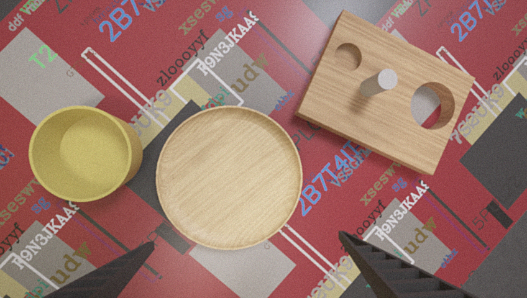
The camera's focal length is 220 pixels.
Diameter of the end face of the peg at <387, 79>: 0.017 m
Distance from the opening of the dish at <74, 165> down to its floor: 0.021 m
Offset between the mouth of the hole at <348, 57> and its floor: 0.007 m
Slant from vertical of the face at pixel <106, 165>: 90 degrees
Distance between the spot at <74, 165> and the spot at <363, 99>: 0.269 m
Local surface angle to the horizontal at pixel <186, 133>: 27 degrees
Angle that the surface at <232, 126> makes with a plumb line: 90 degrees
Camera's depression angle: 85 degrees
